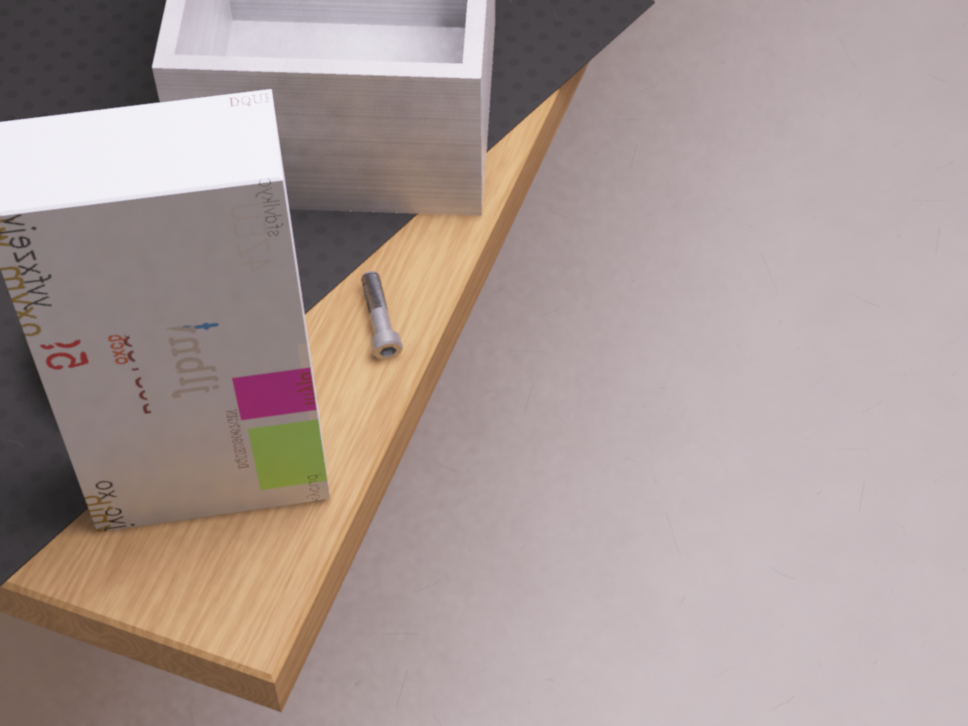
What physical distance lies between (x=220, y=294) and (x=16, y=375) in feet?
0.59

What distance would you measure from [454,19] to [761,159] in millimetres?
825

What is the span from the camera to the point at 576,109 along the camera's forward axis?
1627 millimetres

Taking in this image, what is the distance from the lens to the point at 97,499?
646 mm

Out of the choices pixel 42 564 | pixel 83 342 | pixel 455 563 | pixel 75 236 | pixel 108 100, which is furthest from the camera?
pixel 455 563

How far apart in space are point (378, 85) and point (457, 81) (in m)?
0.03

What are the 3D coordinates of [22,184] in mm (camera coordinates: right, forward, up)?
(-135, 521, 52)

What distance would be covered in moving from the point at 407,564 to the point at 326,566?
704mm

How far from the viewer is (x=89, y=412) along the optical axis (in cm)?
60.2

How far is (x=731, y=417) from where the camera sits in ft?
4.70

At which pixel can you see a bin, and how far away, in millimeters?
(350, 106), 702 millimeters

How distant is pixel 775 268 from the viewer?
1.52 metres

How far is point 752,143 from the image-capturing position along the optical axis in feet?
5.26

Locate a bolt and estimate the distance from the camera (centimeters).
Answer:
(380, 319), 71.0 centimeters

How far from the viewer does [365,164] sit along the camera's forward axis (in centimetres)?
72.9

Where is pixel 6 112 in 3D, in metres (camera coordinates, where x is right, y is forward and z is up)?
(-0.210, 0.788, 0.110)

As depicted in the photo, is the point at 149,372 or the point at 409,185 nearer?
the point at 149,372

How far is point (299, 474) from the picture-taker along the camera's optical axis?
0.66 m

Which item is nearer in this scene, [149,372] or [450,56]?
[149,372]
